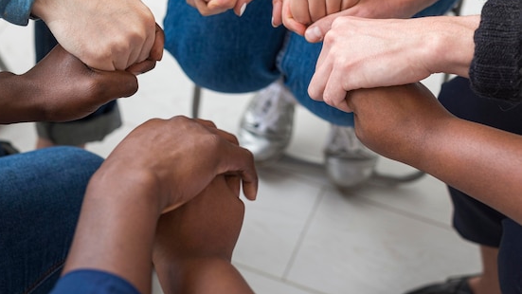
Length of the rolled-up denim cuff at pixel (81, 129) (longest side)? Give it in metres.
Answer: approximately 0.170m
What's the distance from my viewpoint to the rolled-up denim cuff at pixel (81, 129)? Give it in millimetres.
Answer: approximately 2145mm
